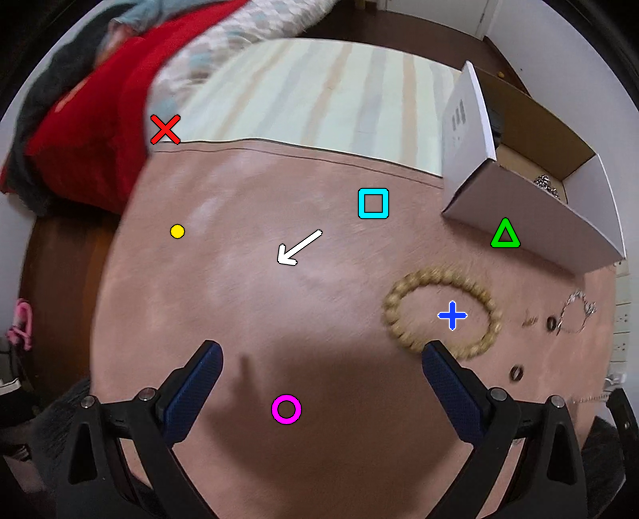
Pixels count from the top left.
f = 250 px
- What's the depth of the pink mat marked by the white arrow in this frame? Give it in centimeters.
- Close to 15.3 centimetres.
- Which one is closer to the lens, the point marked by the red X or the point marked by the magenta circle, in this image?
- The nearer one is the point marked by the magenta circle.
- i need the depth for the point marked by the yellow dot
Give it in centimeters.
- I'd estimate 15.9 centimetres.
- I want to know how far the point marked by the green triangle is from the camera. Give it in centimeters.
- Approximately 14.2 centimetres.
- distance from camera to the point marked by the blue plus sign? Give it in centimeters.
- Somewhere near 14.2 centimetres.
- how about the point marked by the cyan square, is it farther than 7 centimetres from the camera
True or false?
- true
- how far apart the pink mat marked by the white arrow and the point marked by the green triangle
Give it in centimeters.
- My estimate is 16.4 centimetres.
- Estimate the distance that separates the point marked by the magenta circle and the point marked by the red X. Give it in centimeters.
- They're about 30.3 centimetres apart.
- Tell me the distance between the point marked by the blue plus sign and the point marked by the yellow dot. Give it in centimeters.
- Around 20.3 centimetres, point to point.
